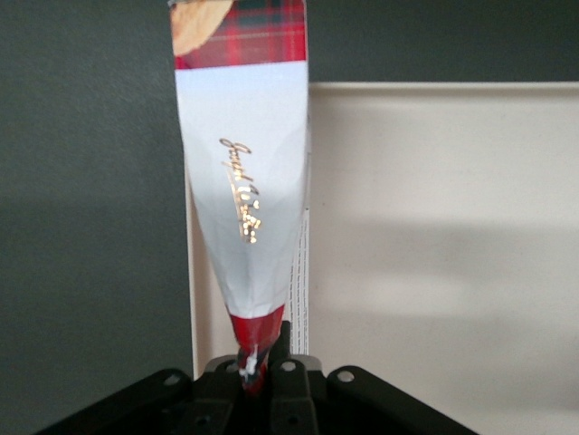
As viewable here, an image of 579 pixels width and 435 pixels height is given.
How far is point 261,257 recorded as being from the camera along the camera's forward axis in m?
0.105

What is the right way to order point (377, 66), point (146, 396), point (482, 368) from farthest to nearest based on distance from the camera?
point (482, 368) > point (377, 66) > point (146, 396)

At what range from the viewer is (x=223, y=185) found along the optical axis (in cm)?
10.2

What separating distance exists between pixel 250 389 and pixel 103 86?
0.191 m

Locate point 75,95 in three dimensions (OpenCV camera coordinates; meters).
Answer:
(-0.128, -0.075, 0.206)

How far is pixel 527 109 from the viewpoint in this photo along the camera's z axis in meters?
0.202

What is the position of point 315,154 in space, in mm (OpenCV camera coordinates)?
(14, -40, 208)

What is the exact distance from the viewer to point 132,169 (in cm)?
21.2

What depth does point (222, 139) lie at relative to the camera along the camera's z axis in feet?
0.330

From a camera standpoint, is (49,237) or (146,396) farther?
(49,237)

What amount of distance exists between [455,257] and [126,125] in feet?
0.705

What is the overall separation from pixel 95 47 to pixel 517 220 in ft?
0.885

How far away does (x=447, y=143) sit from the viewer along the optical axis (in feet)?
0.675

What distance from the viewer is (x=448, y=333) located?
0.729 ft

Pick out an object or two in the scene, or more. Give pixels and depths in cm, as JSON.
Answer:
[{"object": "box", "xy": [243, 181], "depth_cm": 10.1}, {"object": "cream-white tray", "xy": [434, 236], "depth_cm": 21.4}]

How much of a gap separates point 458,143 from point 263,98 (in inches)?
5.91

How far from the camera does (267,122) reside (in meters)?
0.100

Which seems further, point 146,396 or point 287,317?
point 287,317
